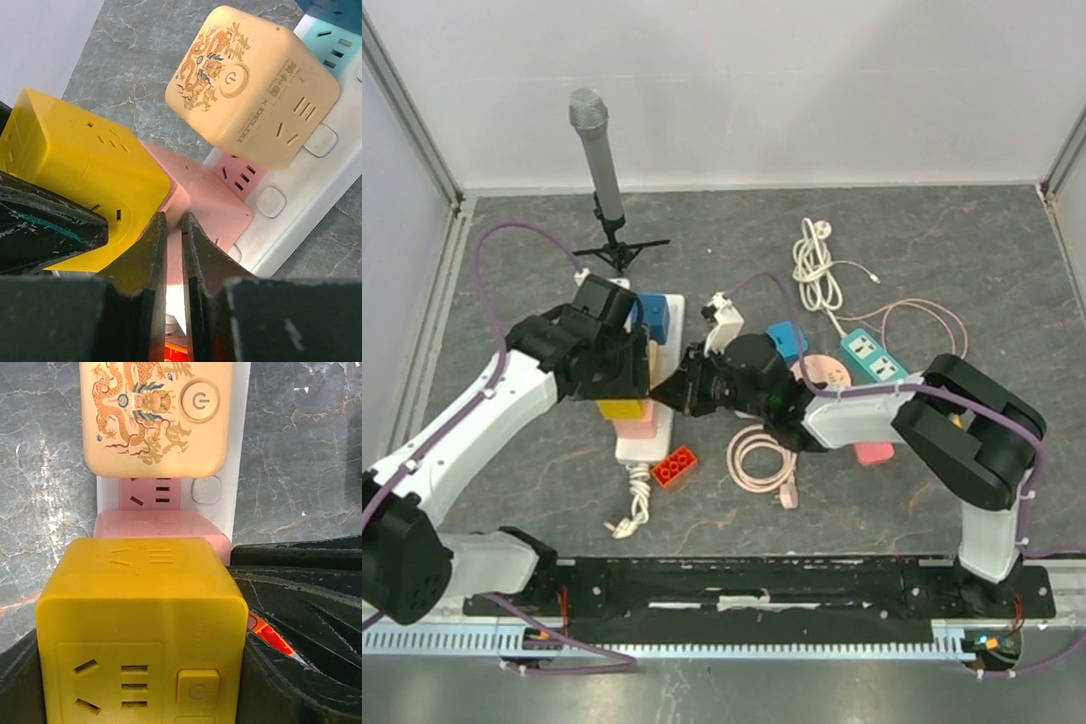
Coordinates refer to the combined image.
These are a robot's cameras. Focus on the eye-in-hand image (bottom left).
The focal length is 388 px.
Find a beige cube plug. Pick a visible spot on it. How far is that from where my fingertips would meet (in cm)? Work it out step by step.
Where the fingertips would meet: at (142, 626), depth: about 14.9 cm
Beige cube plug: at (156, 401), depth: about 14.1 cm
Ahead = object depth - fingertip depth = 14.1 - 14.9 = -0.8 cm
Right of the fingertips: about 0.5 cm
Down from the fingertips: about -8.3 cm
Total distance = sqrt(ahead^2 + right^2 + down^2) = sqrt((-0.8)^2 + 0.5^2 + (-8.3)^2) = 8.4 cm
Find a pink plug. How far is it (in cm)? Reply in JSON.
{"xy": [160, 523], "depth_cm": 18.6}
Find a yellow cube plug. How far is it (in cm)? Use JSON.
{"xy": [142, 649], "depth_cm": 10.9}
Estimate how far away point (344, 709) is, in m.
0.065
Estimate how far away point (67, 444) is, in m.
0.228
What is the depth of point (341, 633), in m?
0.141
